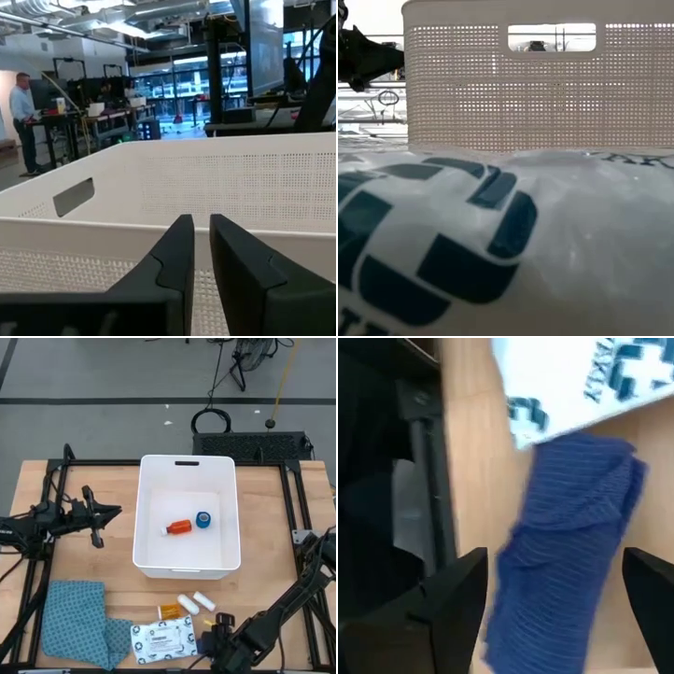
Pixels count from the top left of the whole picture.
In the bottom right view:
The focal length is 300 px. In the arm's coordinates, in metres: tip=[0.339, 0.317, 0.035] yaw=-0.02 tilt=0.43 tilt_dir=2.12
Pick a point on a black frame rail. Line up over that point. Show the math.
Black frame rail: pixel (426, 468)
Spot straight below the gripper: (554, 559)
Offset right in the picture ≈ -0.070 m
Offset up in the picture ≈ 0.038 m
Picture right, in the arm's axes = (cos(yaw), sin(yaw)) = (cos(-0.02), sin(-0.02)) = (1.000, -0.020)
Picture up, in the arm's axes = (-sin(yaw), cos(yaw)) = (0.020, 1.000)
Move = offset right · picture right + offset up · picture up = -0.070 · (1.000, -0.020) + 0.038 · (0.020, 1.000) = (-0.069, 0.039) m
Target = tip + move = (0.339, 0.317) + (-0.069, 0.039) = (0.270, 0.356) m
Distance to move = √((-0.069)² + 0.039²) = 0.079 m
Lined up before the move (within 0.02 m)? 0.079 ≥ 0.02, so no
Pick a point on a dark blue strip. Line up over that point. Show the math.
Dark blue strip: pixel (566, 553)
Spot straight below the gripper: (554, 559)
Offset right in the picture ≈ 0.005 m
Offset up in the picture ≈ 0.002 m
Picture right, in the arm's axes = (cos(yaw), sin(yaw)) = (cos(-0.02), sin(-0.02)) = (1.000, -0.020)
Picture up, in the arm's axes = (-sin(yaw), cos(yaw)) = (0.020, 1.000)
Move = offset right · picture right + offset up · picture up = 0.005 · (1.000, -0.020) + 0.002 · (0.020, 1.000) = (0.005, 0.002) m
Target = tip + move = (0.339, 0.317) + (0.005, 0.002) = (0.344, 0.319) m
Distance to move = √(0.005² + 0.002²) = 0.005 m
Lined up before the move (within 0.02 m)? 0.005 < 0.02, so yes
